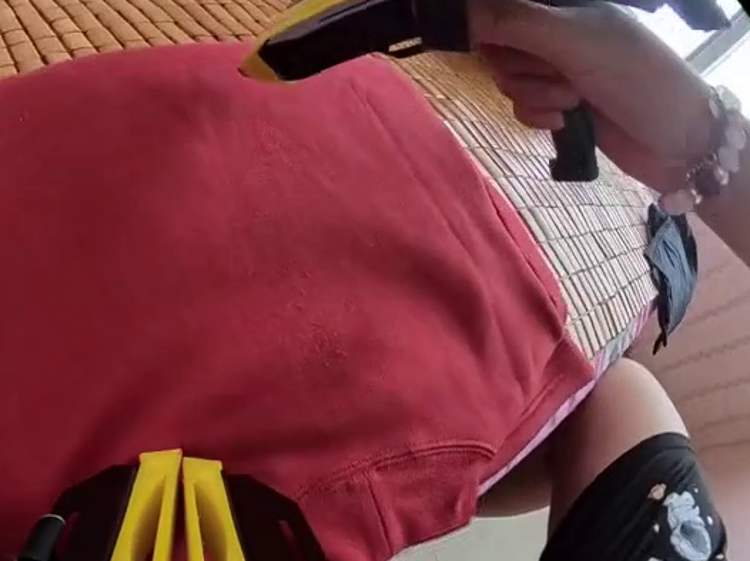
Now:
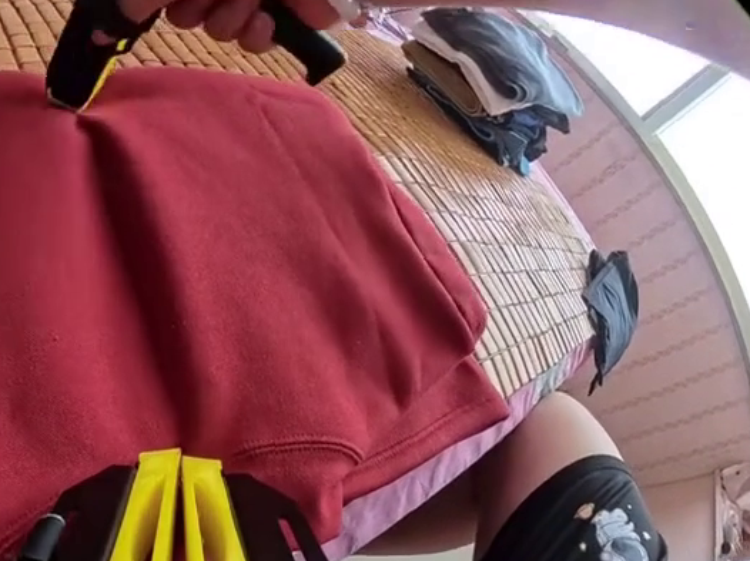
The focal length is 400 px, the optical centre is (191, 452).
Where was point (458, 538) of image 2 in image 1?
[536, 502]
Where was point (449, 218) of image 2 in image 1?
[516, 183]
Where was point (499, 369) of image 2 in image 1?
[574, 340]
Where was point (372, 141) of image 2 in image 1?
[435, 106]
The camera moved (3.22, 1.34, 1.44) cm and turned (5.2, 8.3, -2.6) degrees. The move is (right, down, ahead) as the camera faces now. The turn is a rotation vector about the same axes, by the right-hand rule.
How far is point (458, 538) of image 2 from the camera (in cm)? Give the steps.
In image 1: (536, 502)
Lens distortion: too large to triangulate
Depth ≈ 47.4 cm
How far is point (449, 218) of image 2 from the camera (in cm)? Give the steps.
In image 1: (516, 183)
Lens distortion: too large to triangulate
Depth ≈ 36.0 cm
